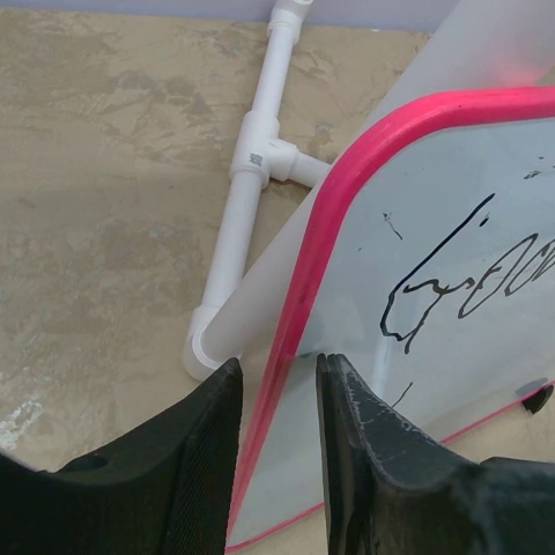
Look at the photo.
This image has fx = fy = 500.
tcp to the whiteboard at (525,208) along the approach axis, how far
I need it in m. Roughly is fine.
0.03 meters from the fingertips.
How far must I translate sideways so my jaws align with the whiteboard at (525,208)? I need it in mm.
Estimate: 69 millimeters right.
